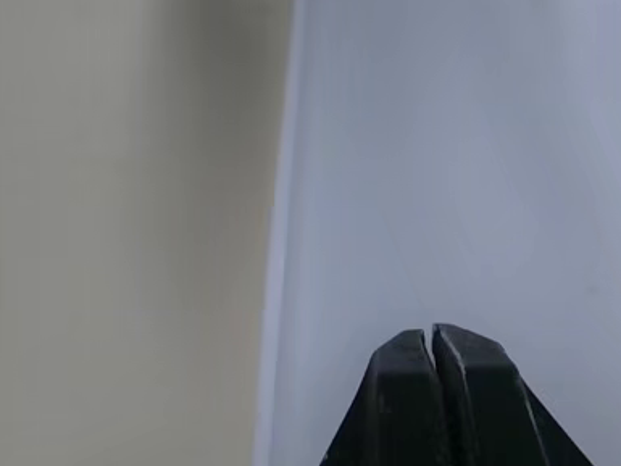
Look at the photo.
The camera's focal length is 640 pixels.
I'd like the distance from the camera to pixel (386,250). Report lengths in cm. 11.0 cm
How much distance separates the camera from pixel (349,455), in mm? 66 mm
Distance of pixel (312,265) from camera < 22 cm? Yes
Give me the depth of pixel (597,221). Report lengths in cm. 11.6 cm
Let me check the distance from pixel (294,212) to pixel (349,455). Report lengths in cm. 5.4 cm
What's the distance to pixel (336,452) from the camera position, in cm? 6.7 cm
